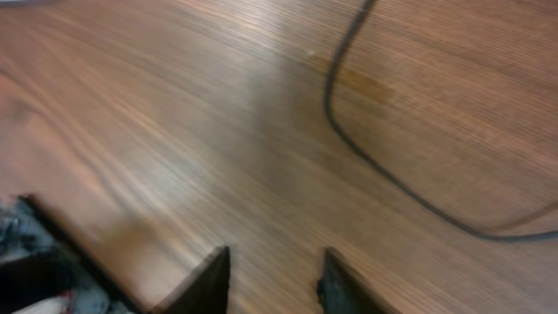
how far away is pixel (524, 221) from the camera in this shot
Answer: 210 mm
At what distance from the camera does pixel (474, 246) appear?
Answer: 222 mm
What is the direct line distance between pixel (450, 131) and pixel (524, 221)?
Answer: 85 mm
